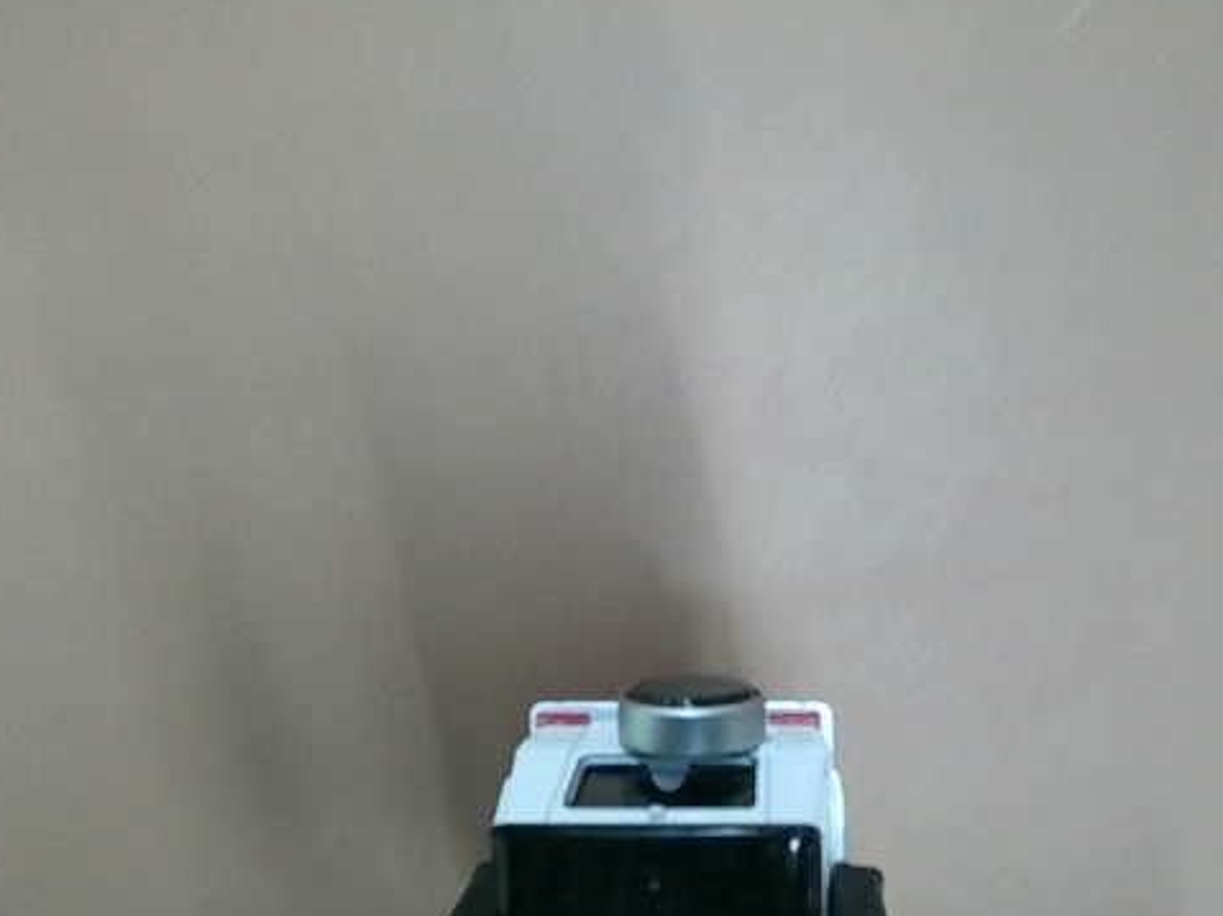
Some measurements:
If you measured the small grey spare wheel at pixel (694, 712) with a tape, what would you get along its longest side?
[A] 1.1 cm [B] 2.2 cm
B
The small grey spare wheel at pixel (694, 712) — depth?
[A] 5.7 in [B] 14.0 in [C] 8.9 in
A
